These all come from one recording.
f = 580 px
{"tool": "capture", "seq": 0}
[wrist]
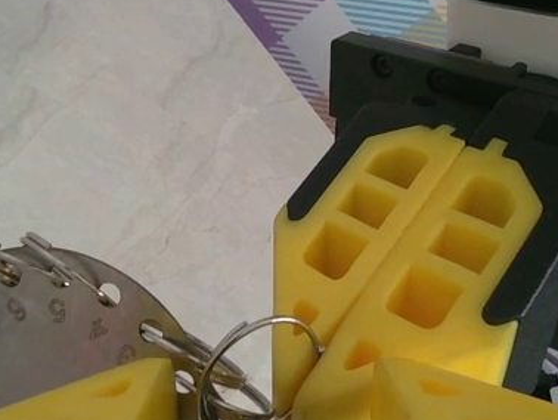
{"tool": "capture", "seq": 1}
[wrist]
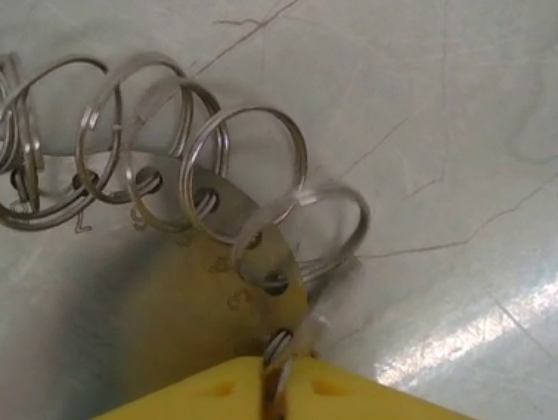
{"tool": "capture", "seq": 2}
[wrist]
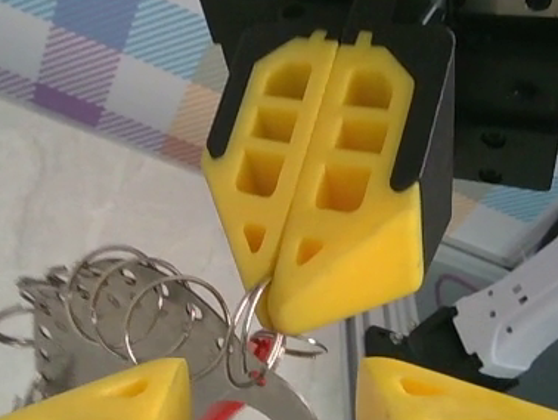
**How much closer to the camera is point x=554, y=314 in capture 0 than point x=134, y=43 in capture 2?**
56.8 centimeters

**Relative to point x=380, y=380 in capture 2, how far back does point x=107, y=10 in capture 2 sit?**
57.1 centimeters

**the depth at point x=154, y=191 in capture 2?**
66.7 centimeters

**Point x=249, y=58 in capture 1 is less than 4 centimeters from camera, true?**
no

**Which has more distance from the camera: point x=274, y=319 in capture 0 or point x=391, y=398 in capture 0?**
point x=274, y=319 in capture 0

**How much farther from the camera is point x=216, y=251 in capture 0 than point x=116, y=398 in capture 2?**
40.4 centimeters

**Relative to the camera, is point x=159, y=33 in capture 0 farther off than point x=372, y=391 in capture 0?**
yes

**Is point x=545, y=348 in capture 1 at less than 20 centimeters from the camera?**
yes

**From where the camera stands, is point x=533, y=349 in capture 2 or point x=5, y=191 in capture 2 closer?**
point x=533, y=349 in capture 2

